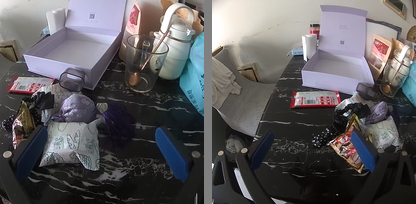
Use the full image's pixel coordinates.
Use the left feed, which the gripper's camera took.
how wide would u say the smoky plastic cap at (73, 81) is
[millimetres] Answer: About 50 millimetres.
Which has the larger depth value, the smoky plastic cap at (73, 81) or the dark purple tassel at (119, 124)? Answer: The smoky plastic cap.
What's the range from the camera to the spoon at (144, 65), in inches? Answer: About 9.0 inches.
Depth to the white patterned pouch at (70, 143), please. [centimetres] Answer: About 16.4 centimetres.
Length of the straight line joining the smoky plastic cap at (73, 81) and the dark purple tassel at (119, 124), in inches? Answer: About 4.5 inches.
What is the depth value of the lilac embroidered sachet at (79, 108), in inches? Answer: About 7.9 inches.
